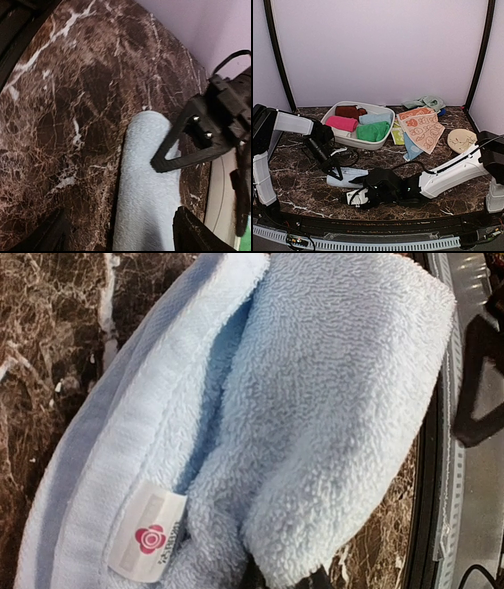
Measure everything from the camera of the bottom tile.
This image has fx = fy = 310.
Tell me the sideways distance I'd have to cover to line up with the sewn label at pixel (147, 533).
1.5 in left
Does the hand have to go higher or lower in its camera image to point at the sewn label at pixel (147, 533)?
Up
